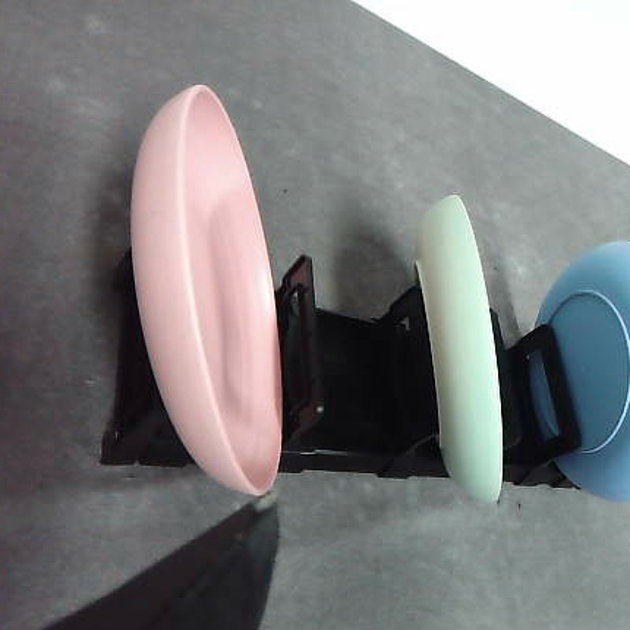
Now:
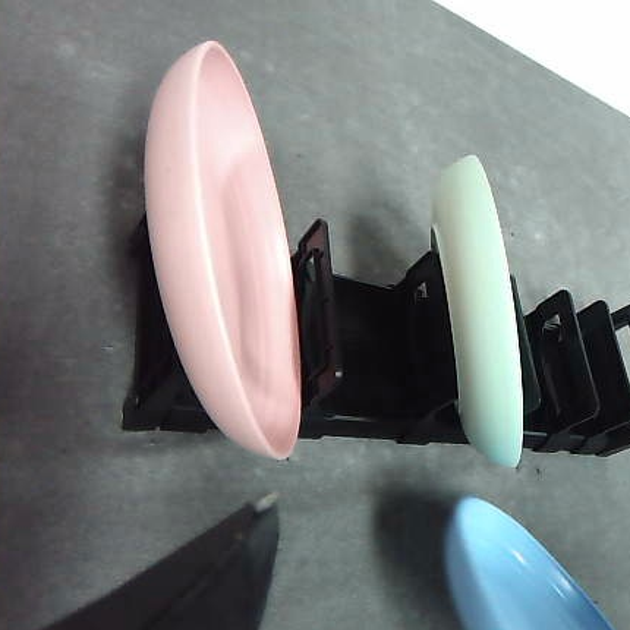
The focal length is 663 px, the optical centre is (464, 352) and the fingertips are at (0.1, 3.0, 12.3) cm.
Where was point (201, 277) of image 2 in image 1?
[183, 312]
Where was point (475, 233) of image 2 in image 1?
[457, 269]
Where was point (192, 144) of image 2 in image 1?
[179, 187]
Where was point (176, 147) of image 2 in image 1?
[163, 190]
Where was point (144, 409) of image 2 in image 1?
[123, 443]
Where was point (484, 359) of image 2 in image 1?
[464, 392]
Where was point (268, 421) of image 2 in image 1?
[247, 455]
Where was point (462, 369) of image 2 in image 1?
[442, 403]
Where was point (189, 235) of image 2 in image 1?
[174, 275]
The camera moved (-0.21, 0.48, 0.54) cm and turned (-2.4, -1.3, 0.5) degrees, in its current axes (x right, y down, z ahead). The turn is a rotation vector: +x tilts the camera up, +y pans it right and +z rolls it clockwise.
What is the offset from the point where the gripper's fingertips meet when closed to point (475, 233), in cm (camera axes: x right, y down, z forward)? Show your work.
In image 1: (457, 269)
Lens distortion: small
Without the rotation = (457, 269) rotated by (2.4, 1.3, -0.5) degrees = (471, 241)
Disparity in y = 241 - 233 = 8 px, too small to triangulate
Estimated depth ≈ 35.2 cm
Right of the camera = (x - centre x) · depth / focal length = (475 - 464) · 35.2 / 663 = 0.6 cm
Down from the camera = (y - centre y) · depth / focal length = (233 - 352) · 35.2 / 663 = -6.3 cm
From the fingertips = (right, down, depth) - fingertips = (0.6, -6.3, 35.2) - (0.1, 3.0, 12.3) = (0.5, -9.3, 22.9) cm
Would the fingertips close on that exact spot? no
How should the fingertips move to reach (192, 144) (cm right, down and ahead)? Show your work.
In image 1: (179, 187)
Lens distortion: small
Without the rotation = (179, 187) rotated by (2.4, 1.3, -0.5) degrees = (192, 161)
Disparity in y = 161 - 144 = 17 px
Pixels from centre = 161 - 352 = -191 px
Depth = (focal length · move down - pixels from centre · move ahead) / disparity = (663 · 0.48 - (-191) · 0.54) / 17 = (318.24 - (-103.14)) / 17 = 421.38 / 17 = 24.8 cm
Right of the camera = (x - centre x) · depth / focal length = (192 - 464) · 24.8 / 663 = -10.2 cm
Down from the camera = (y - centre y) · depth / focal length = (144 - 352) · 24.8 / 663 = -7.8 cm
From the fingertips = (right, down, depth) - fingertips = (-10.2, -7.8, 24.8) - (0.1, 3.0, 12.3) = (-10.3, -10.8, 12.5) cm
Would the fingertips close on that exact spot? no
